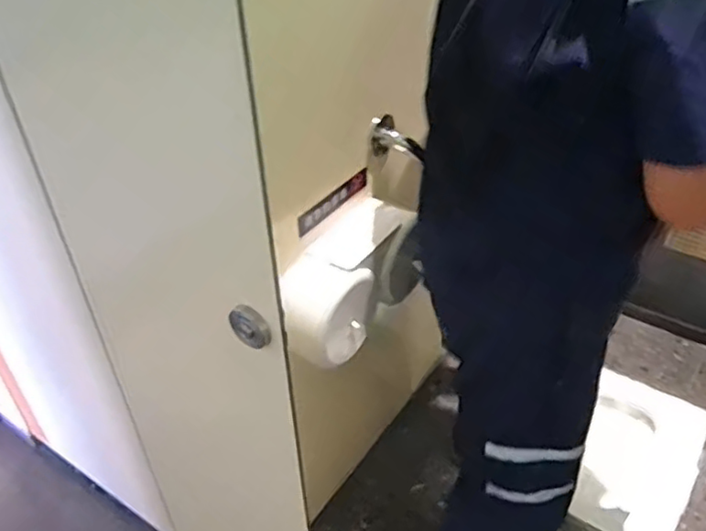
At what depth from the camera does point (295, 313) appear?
3.197 ft

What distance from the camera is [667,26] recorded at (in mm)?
598

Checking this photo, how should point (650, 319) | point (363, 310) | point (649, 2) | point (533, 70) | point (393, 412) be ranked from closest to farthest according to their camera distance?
point (649, 2), point (533, 70), point (363, 310), point (393, 412), point (650, 319)

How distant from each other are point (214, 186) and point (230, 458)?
61.0 cm

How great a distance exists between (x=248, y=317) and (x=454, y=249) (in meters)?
0.345

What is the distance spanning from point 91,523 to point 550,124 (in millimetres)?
1307

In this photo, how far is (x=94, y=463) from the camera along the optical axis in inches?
57.49

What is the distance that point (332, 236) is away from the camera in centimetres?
104.3

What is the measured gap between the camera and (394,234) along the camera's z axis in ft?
3.503

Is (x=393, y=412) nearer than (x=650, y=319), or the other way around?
(x=393, y=412)

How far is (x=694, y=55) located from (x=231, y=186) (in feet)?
2.710

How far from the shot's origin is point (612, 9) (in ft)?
1.996

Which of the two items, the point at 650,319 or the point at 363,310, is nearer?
the point at 363,310

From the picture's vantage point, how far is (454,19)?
80.3 centimetres

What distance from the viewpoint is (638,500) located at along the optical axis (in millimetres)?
1469

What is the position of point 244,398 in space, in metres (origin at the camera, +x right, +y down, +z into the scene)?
(-0.238, 0.293, 1.400)

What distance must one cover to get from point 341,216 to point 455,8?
15.26 inches

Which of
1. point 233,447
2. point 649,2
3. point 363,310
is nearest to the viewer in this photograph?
point 649,2

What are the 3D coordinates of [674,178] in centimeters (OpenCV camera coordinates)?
(33.7, -9.1, 67.7)

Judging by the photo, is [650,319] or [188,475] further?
[650,319]

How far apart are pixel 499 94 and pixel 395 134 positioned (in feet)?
1.343

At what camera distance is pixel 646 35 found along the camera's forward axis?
1.980ft

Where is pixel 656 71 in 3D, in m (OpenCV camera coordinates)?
(0.288, -0.184, 0.617)
